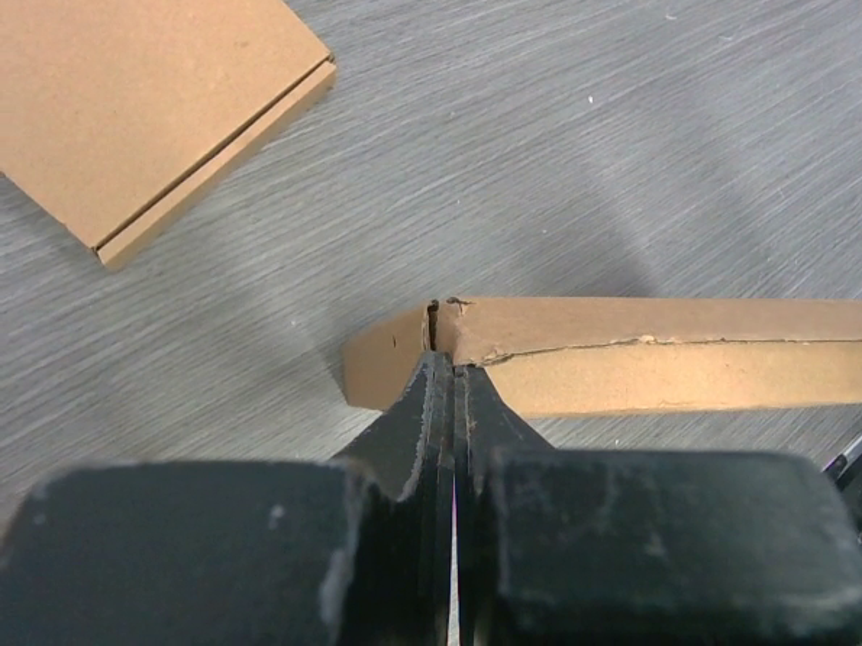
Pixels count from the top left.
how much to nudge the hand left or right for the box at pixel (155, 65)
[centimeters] 12.1 cm to the left.
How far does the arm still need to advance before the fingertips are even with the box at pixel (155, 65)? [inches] 5.5 in.
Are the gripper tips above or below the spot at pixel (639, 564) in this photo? Above.
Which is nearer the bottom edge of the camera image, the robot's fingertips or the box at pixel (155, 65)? The robot's fingertips.
